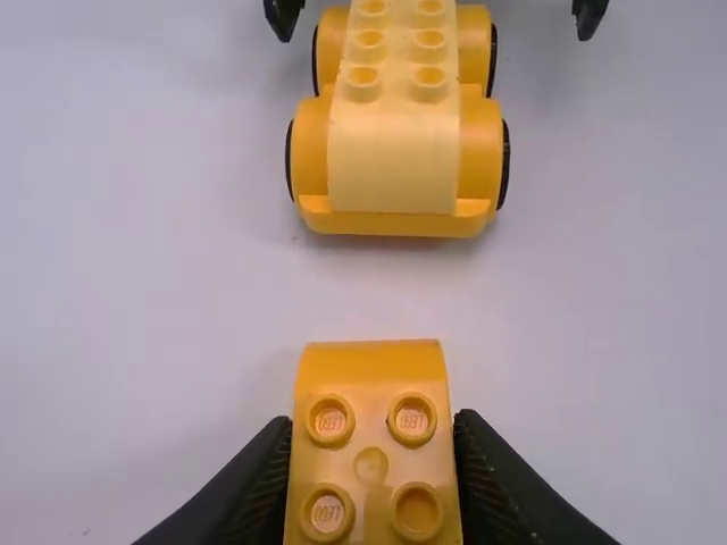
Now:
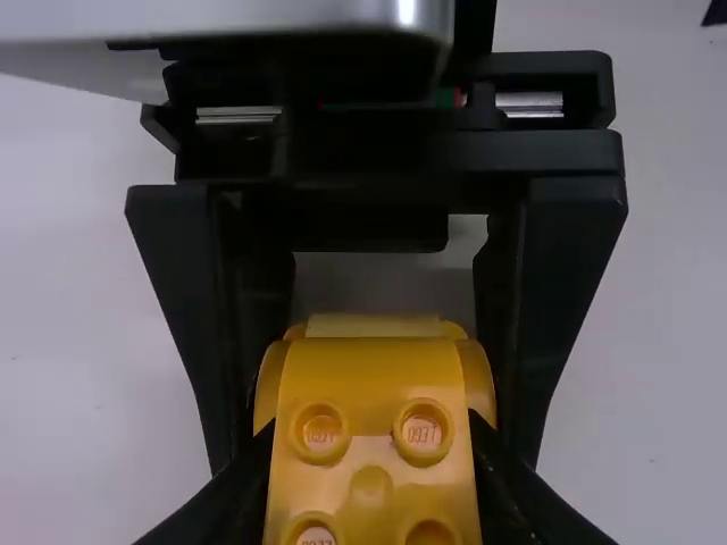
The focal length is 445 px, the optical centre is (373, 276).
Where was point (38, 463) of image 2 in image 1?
[155, 109]
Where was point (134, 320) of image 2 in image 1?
[219, 42]
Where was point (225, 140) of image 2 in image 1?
out of view
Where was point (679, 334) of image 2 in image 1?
[645, 55]
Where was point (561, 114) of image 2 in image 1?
out of view
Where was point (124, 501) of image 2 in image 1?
[215, 127]
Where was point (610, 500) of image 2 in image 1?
[571, 135]
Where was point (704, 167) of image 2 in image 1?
out of view
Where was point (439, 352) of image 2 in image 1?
moved
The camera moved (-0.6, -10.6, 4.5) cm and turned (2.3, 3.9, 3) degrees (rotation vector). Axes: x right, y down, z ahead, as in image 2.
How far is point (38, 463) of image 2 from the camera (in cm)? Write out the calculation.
Same point in image 1: (155, 109)
Lens distortion: small
With the camera's turn undone = (155, 109) rotated by (-2.3, -3.9, -3) degrees = (111, 136)
Disparity in y = 136 - 463 = -327 px
Pixels from centre = 136 - 276 = -140 px
Depth = (focal length * move down - pixels from centre * move ahead) / disparity = (445 * (-10.6) - (-140) * 4.5) / (-327) = (-4717 - (-630)) / (-327) = -4087 / (-327) = 12.5 cm
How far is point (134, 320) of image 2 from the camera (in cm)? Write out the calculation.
Same point in image 1: (219, 42)
Lens distortion: small
With the camera's turn undone = (219, 42) rotated by (-2.3, -3.9, -3) degrees = (176, 68)
Disparity in y = 68 - 320 = -252 px
Pixels from centre = 68 - 276 = -208 px
Depth = (focal length * move down - pixels from centre * move ahead) / disparity = (445 * (-10.6) - (-208) * 4.5) / (-252) = (-4717 - (-936)) / (-252) = -3781 / (-252) = 15.0 cm
